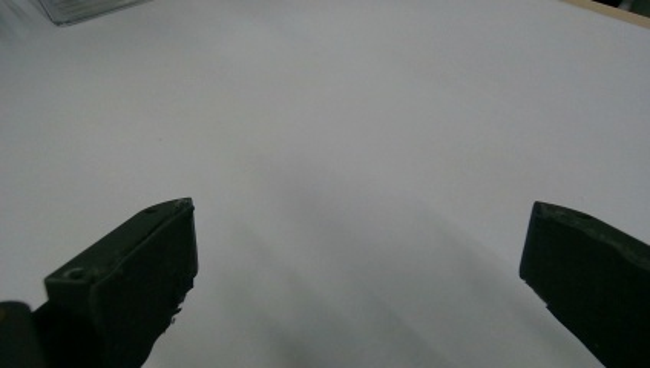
### closest to cam between the surface at (476, 25) and the surface at (377, 138)? Reply in plain English.
Looks like the surface at (377, 138).

